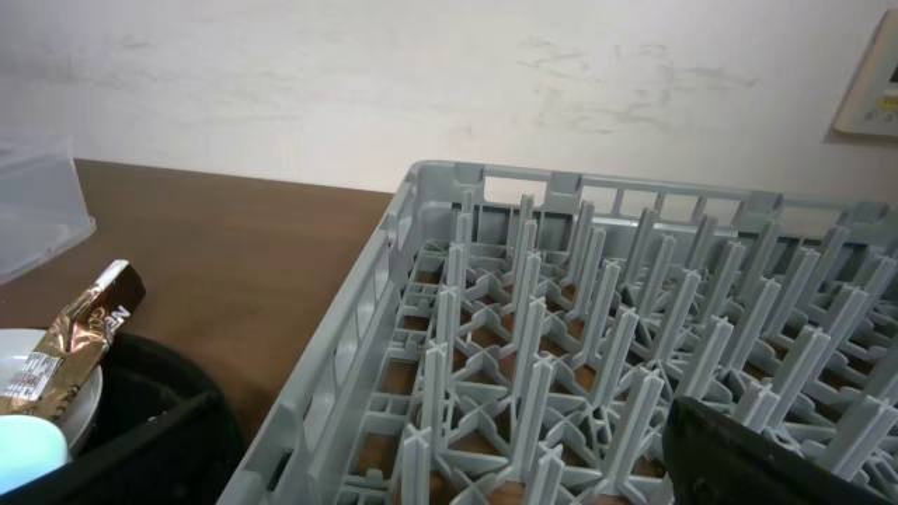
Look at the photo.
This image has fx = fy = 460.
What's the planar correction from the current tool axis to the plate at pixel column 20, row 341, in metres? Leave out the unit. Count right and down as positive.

-0.300, 0.118

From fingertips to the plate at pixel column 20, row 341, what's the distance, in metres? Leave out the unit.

0.373

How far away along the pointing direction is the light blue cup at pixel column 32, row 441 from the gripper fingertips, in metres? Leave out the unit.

0.063

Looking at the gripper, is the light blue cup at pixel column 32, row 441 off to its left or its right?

left

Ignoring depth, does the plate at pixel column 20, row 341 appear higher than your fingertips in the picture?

yes

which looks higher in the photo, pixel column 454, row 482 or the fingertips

the fingertips

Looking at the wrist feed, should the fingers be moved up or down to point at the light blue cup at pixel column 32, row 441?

down

